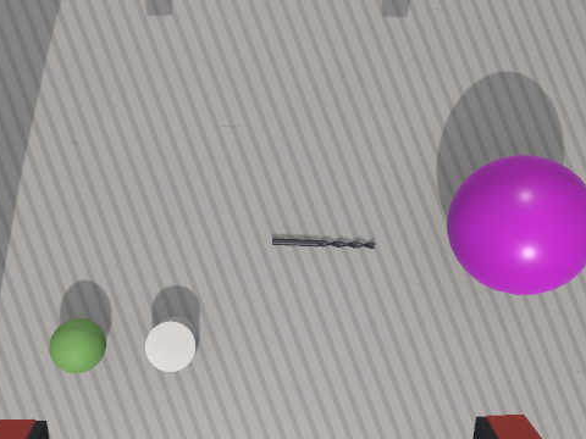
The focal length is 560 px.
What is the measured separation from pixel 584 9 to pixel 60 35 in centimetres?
28.5

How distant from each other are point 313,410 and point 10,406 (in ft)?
0.520

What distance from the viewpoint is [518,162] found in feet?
0.840

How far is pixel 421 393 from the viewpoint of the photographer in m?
0.300

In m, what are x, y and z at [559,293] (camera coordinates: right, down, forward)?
(0.143, 0.040, 0.306)

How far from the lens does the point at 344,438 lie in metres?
0.297

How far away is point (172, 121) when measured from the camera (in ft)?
0.978

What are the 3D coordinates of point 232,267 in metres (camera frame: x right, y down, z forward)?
(-0.032, 0.026, 0.297)

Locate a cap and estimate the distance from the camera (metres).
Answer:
(172,344), 0.277 metres

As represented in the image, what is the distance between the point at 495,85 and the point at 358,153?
0.083 m

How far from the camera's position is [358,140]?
0.995 feet

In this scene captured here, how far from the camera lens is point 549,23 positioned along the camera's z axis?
31.1 cm

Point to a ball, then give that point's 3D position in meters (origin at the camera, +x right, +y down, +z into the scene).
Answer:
(77, 345), at (-0.103, 0.061, 0.265)

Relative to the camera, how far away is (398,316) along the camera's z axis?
0.988 ft

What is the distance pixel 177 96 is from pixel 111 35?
48mm

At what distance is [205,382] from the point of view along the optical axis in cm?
29.4
